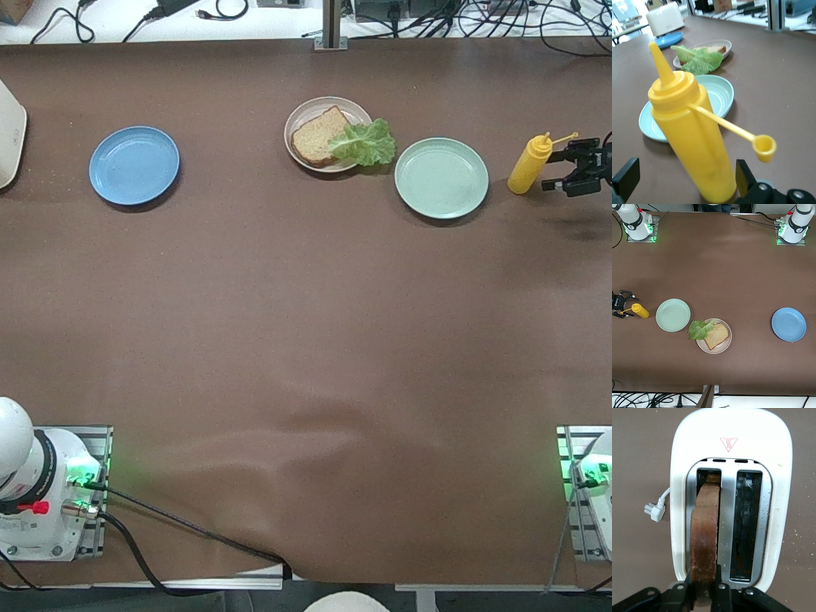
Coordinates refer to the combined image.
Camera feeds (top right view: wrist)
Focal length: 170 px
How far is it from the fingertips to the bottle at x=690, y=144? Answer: Roughly 4.9 centimeters.
